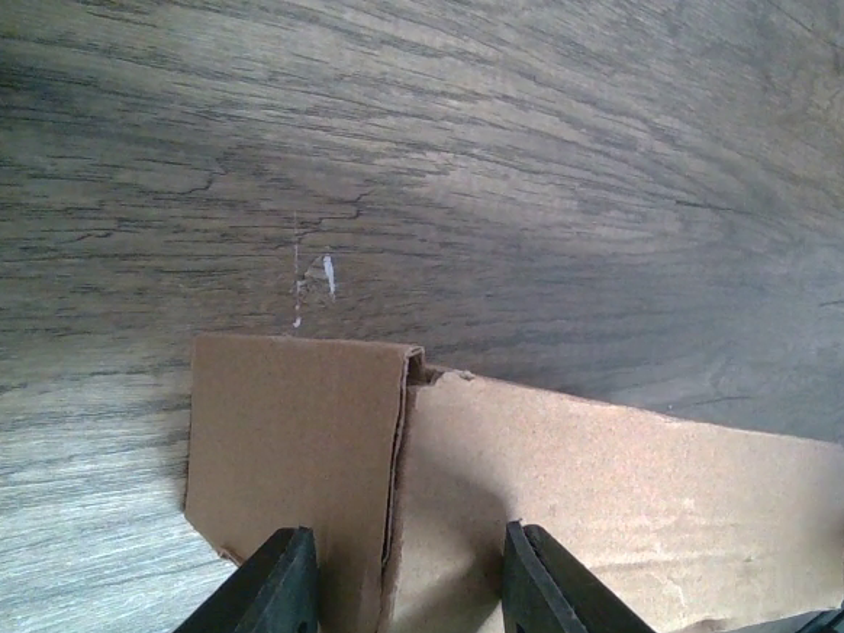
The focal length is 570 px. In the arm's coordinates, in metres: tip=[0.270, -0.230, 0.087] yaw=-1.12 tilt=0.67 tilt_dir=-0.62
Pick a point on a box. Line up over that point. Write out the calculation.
Box: at (714, 527)
Going straight down, the gripper lands at: (409, 559)
Error right in the picture ≈ 0.080 m
Error up in the picture ≈ -0.012 m, ignoring height (the point only appears above the landing spot because of the viewpoint)
Picture right, in the arm's axes = (cos(yaw), sin(yaw)) = (cos(-1.12), sin(-1.12)) = (0.436, -0.900)
Picture up, in the arm's axes = (-sin(yaw), cos(yaw)) = (0.900, 0.436)
Move = error right × picture right + error up × picture up = 0.080 × (0.436, -0.900) + (-0.012) × (0.900, 0.436) = (0.024, -0.077) m
New position = tip + move = (0.270, -0.230) + (0.024, -0.077) = (0.294, -0.307) m
Distance to move = √(0.024² + (-0.077)²) = 0.081 m
Already lined up (within 0.02 m)? 0.081 ≥ 0.02, so no
